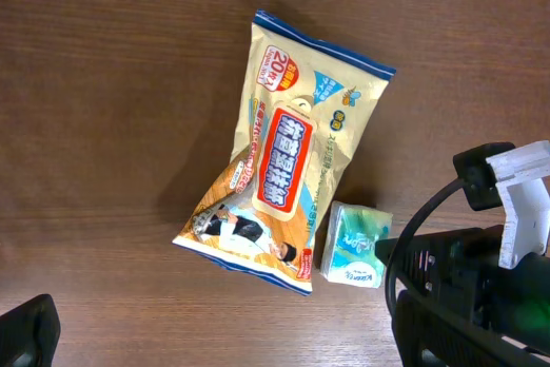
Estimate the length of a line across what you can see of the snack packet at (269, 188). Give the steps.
True size ~ 21.8 cm
Endpoints: (238, 270), (325, 43)
Size in pixels = sqrt((325 - 238)**2 + (270 - 43)**2) = 243 px
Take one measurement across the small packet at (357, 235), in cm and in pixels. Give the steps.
True size ~ 7.3 cm
Endpoints: (349, 283), (363, 207)
Size in pixels = sqrt((363 - 349)**2 + (283 - 207)**2) = 77 px
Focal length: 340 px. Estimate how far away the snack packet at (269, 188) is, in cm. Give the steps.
Depth = focal length * true size / size in pixels = 340 * 21.8 / 243 = 30.5 cm
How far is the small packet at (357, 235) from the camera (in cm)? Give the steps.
Depth = focal length * true size / size in pixels = 340 * 7.3 / 77 = 32.2 cm
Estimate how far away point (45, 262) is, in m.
0.32
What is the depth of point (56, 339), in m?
0.10
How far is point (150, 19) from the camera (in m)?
0.31
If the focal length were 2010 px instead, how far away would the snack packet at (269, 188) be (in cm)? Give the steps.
Depth = focal length * true size / size in pixels = 2010 * 21.8 / 243 = 180.3 cm
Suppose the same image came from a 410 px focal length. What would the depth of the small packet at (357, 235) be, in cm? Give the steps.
Depth = focal length * true size / size in pixels = 410 * 7.3 / 77 = 38.9 cm
